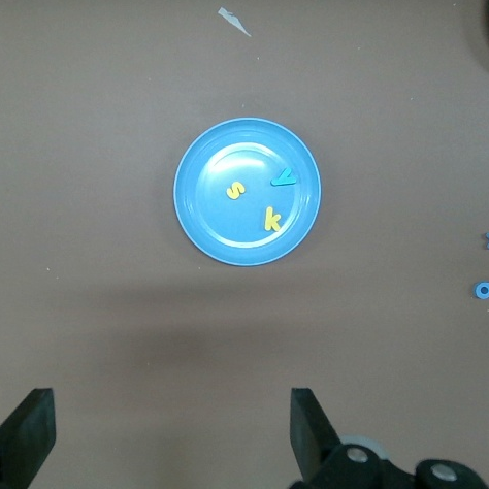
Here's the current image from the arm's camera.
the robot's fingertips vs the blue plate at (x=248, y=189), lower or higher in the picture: lower
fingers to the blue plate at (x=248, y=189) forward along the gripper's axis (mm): 398
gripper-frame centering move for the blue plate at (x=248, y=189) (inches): right 3.0, up 4.2
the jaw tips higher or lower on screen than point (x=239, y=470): higher
